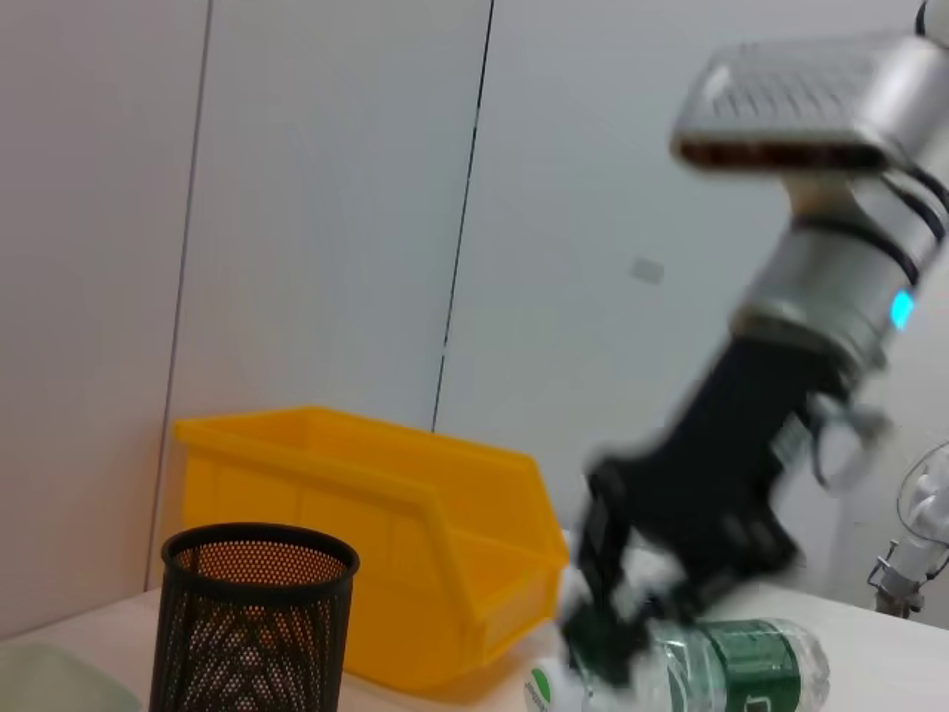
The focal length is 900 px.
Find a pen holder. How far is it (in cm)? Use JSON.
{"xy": [255, 614], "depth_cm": 34.8}
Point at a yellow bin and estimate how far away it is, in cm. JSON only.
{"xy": [372, 519], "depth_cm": 48.7}
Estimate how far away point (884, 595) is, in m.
1.909
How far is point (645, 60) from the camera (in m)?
0.864
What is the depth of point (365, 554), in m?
0.491
